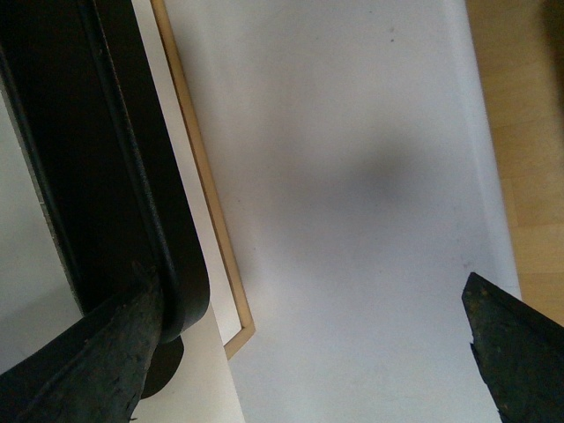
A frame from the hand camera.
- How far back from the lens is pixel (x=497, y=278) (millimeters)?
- Around 206 millimeters
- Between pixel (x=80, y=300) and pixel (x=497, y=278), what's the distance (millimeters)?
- Around 214 millimeters
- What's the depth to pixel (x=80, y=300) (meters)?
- Around 0.098 meters
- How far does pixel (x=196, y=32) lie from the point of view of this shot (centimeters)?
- Around 25.4 centimeters
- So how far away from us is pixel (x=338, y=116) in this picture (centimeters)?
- Around 22.2 centimeters
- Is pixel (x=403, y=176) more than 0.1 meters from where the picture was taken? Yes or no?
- Yes
